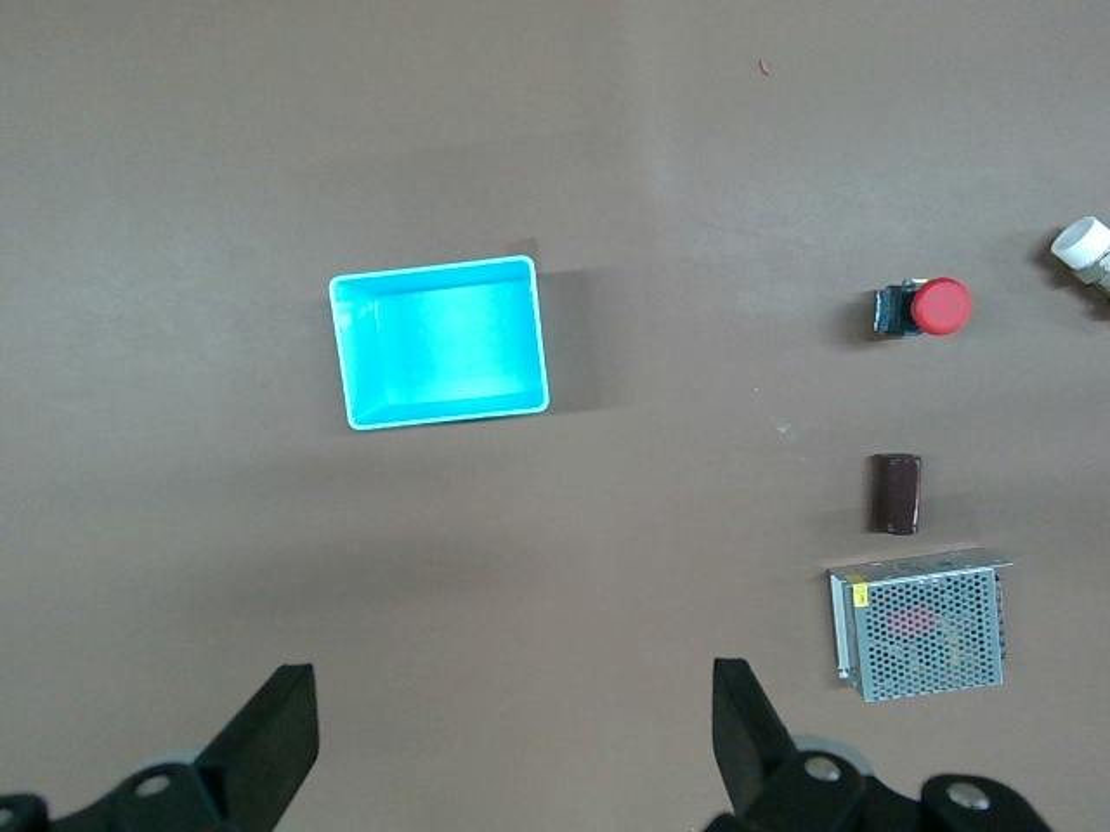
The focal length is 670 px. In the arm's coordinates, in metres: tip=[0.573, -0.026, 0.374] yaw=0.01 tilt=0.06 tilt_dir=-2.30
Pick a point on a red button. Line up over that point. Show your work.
Red button: at (942, 302)
Where the gripper would land: (568, 436)
Gap right in the picture ≈ 0.256 m
Gap up in the picture ≈ 0.098 m
Picture right, in the arm's axes = (cos(yaw), sin(yaw)) = (cos(0.01), sin(0.01)) = (1.000, 0.010)
Picture up, in the arm's axes = (-sin(yaw), cos(yaw)) = (-0.010, 1.000)
Move = gap right × picture right + gap up × picture up = 0.256 × (1.000, 0.010) + 0.098 × (-0.010, 1.000) = (0.255, 0.101) m
Target = tip + move = (0.573, -0.026) + (0.255, 0.101) = (0.828, 0.075) m
Distance to move = √(0.255² + 0.101²) = 0.274 m
Lined up before moving (within 0.02 m)? 0.274 ≥ 0.02, so no
